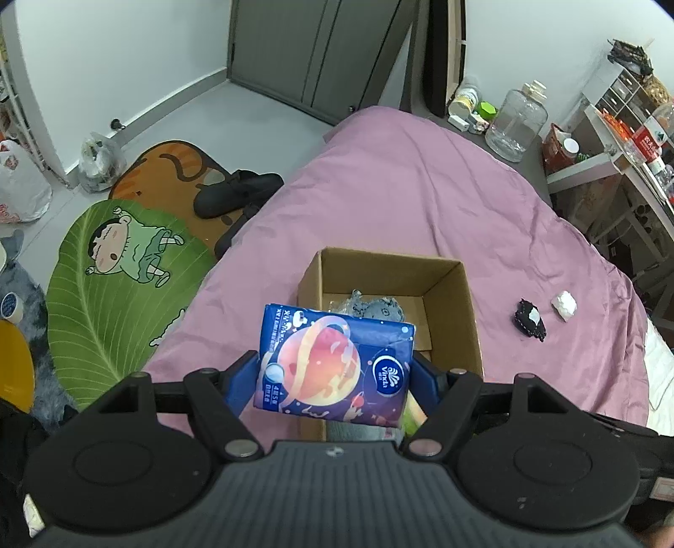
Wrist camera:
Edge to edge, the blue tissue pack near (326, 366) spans 47 mm.
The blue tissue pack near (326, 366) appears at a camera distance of 131 mm.
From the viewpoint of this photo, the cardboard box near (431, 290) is 365 mm away.
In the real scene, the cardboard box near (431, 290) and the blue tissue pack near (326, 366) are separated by 264 mm, point to point.
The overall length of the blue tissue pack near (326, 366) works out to 66 mm.
